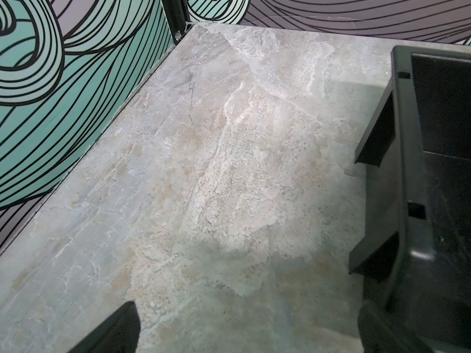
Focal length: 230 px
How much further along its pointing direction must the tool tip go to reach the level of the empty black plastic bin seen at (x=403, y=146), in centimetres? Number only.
4.5
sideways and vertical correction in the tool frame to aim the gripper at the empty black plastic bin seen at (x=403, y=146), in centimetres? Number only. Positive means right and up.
(7.8, 5.1)
